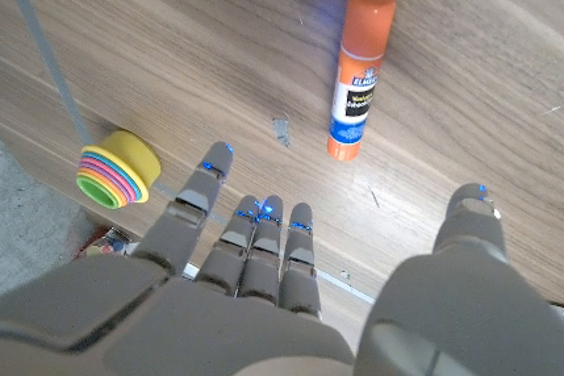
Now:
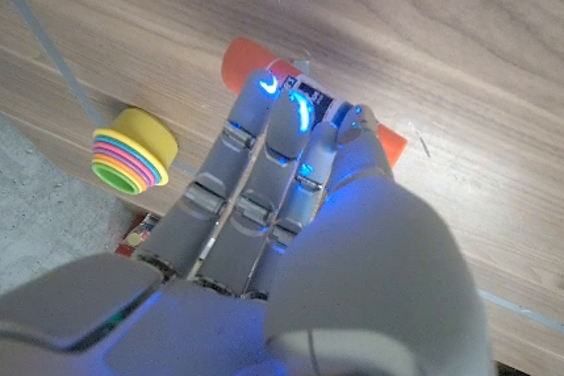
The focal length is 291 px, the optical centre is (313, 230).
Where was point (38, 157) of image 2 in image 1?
[7, 158]
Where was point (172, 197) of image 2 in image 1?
[147, 214]
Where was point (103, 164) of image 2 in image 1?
[88, 178]
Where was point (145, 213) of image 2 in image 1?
[109, 227]
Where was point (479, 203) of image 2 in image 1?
[417, 248]
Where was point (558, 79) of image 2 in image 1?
[465, 164]
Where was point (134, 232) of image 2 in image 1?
[95, 244]
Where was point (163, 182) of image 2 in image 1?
[143, 199]
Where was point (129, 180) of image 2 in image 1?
[111, 195]
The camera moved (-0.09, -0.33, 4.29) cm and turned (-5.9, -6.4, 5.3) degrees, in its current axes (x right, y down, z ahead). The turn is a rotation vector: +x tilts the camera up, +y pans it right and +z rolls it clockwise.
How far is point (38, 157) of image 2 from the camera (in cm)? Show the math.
Match in image 1: (7, 158)
Lens distortion: small, but non-square pixels can throw off triangulation
Depth ≈ 57.6 cm
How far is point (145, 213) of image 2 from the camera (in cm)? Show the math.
Match in image 1: (109, 227)
Lens distortion: small
Without the rotation = (109, 227) rotated by (5.9, 6.4, -5.3) degrees = (153, 214)
Parallax in x = 153 − 145 = 8 px, too small to triangulate
Depth ≈ 89.4 cm
